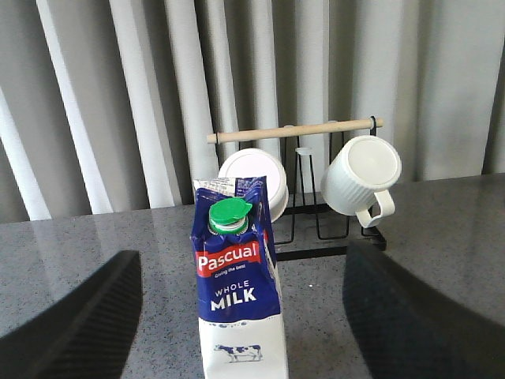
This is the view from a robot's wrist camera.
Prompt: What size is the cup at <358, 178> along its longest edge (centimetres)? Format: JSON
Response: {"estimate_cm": 11.2}

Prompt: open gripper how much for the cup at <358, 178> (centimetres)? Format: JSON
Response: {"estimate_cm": 7.7}

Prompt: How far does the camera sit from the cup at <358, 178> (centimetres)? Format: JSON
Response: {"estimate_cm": 46.4}

